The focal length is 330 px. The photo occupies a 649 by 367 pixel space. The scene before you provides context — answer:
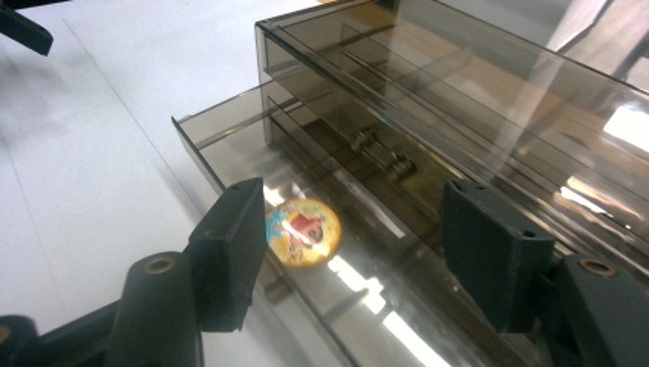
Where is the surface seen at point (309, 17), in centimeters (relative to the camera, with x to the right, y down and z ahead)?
(-0.9, -10.4, 20.9)

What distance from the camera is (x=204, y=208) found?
23.5 cm

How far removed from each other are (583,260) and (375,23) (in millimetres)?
219

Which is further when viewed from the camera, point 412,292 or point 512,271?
point 412,292

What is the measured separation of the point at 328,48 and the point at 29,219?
23.5 cm

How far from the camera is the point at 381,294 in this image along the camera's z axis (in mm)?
201

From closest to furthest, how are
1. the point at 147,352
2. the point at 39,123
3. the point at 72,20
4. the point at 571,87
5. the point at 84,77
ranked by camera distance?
the point at 147,352
the point at 571,87
the point at 39,123
the point at 84,77
the point at 72,20

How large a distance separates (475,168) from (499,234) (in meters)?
0.060

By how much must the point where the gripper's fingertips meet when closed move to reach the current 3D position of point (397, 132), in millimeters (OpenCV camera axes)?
(24, -29, 36)

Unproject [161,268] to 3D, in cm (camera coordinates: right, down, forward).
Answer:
(-3.2, 1.7, 6.4)

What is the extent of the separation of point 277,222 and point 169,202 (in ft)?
0.335

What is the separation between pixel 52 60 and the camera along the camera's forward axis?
341 mm

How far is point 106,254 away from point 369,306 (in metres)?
0.169

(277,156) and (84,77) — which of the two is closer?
(277,156)

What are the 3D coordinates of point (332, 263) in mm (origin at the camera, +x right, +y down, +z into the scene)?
(6, 51, 212)

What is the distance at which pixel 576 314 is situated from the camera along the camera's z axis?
54 mm

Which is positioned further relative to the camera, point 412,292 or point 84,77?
point 84,77

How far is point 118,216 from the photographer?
0.751 feet

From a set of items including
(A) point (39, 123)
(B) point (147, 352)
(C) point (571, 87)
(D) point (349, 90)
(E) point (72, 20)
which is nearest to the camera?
(B) point (147, 352)

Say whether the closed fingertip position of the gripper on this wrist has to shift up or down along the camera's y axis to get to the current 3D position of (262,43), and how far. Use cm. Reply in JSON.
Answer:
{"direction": "up", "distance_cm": 9.2}

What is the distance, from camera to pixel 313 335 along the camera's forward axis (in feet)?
0.606

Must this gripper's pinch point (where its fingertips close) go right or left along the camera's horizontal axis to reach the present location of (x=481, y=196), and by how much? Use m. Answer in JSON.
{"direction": "right", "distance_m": 0.031}

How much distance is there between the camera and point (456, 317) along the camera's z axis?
191 mm

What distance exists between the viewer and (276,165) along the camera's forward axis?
258 mm

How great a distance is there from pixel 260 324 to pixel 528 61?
22.0cm

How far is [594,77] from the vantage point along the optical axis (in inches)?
7.24

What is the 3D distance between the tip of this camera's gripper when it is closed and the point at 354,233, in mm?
115
